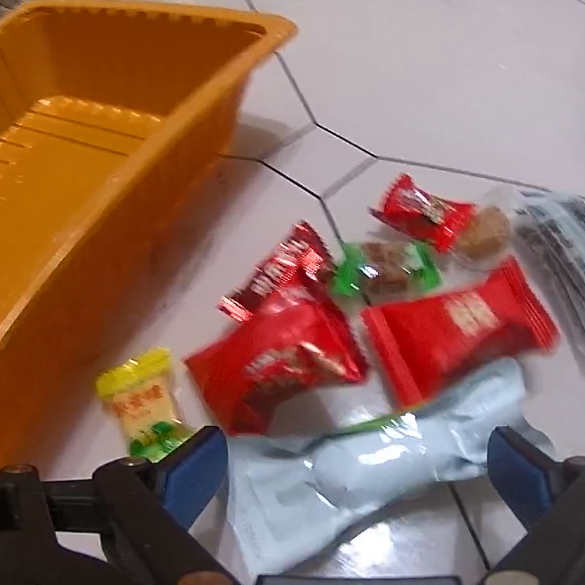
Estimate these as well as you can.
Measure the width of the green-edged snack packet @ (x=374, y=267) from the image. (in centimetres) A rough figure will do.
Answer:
2
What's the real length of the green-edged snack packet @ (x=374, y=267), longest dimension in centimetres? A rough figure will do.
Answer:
4
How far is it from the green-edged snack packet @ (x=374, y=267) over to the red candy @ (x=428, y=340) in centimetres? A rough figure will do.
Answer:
4
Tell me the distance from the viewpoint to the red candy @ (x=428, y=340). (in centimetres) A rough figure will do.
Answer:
19
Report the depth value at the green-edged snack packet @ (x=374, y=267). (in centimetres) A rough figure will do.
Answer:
21
